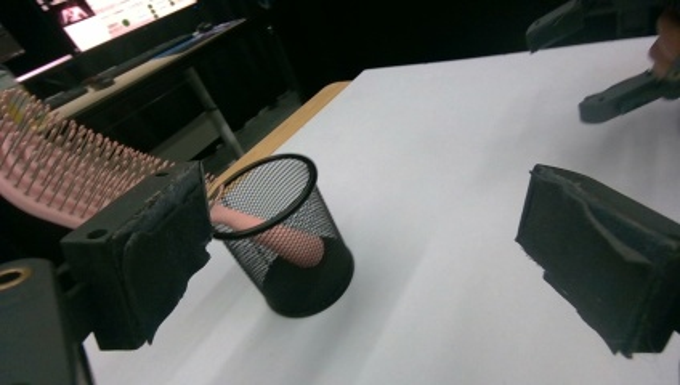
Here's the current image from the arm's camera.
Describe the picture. A pink hairbrush stands handle-down in a black mesh cup on a white table, seen between dark gripper fingers.
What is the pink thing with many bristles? It is a hairbrush.
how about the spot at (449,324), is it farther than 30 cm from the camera No
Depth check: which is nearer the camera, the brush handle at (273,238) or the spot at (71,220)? The spot at (71,220) is nearer.
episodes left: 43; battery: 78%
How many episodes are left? 43 episodes
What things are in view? Hairbrush, mesh cup, white table, gripper fingers, a screen and a desk
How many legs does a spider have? Eight legs
